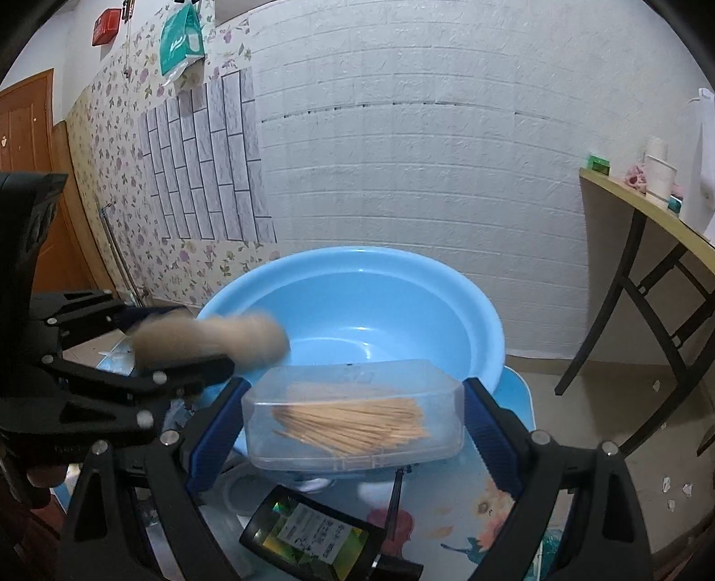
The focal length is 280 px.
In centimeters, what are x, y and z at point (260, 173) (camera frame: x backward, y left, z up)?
(-75.9, 29.4, 35.7)

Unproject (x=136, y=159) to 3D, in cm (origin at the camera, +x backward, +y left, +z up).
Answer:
(-82.6, 96.5, 58.7)

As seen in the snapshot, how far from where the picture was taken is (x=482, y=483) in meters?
0.167

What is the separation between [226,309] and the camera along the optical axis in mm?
243

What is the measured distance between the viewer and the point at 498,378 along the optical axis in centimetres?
14.9

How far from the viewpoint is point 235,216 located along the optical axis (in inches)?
34.12

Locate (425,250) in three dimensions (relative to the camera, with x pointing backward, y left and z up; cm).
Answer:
(-75.7, -19.1, 11.2)

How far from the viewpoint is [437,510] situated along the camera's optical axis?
0.503 ft

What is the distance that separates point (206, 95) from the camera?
631 mm

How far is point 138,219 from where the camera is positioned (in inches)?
40.18

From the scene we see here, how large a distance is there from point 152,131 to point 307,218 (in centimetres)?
78.5

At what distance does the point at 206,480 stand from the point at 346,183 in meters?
0.739

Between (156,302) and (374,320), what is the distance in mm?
1573

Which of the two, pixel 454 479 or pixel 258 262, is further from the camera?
pixel 258 262

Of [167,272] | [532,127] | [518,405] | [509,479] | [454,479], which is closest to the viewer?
[509,479]

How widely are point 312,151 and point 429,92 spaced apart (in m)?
0.345

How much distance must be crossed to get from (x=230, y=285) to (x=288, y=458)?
0.691ft

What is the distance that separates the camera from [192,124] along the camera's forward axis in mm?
701

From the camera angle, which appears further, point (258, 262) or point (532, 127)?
point (258, 262)

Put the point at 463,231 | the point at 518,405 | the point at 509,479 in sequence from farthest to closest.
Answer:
1. the point at 463,231
2. the point at 518,405
3. the point at 509,479

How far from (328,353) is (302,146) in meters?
0.610

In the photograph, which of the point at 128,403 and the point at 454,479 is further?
the point at 454,479

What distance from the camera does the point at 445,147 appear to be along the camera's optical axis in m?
0.588
